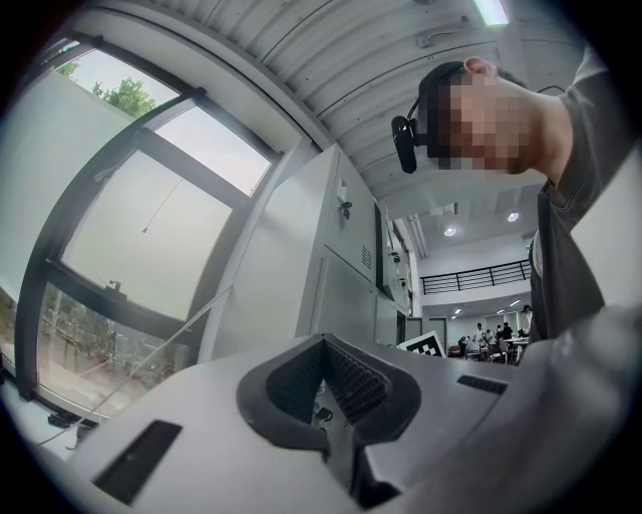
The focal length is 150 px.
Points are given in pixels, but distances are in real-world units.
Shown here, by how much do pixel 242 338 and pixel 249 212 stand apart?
832 mm

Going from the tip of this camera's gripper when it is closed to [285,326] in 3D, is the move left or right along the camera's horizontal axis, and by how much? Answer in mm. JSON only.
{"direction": "left", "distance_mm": 67}

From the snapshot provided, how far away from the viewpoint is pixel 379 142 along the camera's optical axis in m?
1.251

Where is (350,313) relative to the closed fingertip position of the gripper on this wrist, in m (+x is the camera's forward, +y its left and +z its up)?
(0.240, -0.067, -0.080)

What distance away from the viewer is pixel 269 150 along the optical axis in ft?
3.934

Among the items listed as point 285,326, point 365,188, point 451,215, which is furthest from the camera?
point 451,215

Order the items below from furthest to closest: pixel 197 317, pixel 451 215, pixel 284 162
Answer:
pixel 451 215 → pixel 284 162 → pixel 197 317

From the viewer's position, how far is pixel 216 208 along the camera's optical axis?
2.663 ft

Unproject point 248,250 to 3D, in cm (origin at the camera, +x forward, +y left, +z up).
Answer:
(58.4, 28.8, 3.3)

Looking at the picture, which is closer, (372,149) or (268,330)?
(268,330)

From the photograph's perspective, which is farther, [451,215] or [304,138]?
[451,215]

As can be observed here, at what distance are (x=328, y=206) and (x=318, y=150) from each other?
4.161ft

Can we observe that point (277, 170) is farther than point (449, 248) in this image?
No

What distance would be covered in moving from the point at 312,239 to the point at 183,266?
0.788m

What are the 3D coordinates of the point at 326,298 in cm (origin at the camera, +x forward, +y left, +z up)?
(29.3, -1.4, -7.9)

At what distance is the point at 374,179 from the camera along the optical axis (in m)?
1.656

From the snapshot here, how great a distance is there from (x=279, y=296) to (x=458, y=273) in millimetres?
6991

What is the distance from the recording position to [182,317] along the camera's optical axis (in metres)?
0.603

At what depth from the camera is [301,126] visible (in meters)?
1.093

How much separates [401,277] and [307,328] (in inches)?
31.33

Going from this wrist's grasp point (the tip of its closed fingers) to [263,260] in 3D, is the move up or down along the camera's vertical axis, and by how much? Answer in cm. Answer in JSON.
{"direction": "up", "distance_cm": 4.7}

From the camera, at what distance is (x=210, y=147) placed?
83.6cm

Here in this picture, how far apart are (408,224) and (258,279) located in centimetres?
553.0

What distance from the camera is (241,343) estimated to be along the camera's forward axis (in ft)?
1.066

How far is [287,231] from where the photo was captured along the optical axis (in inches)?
15.99

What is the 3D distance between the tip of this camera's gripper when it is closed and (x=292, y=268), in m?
0.213

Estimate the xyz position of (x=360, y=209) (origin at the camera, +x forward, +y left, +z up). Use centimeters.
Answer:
(52.3, -14.9, 17.7)
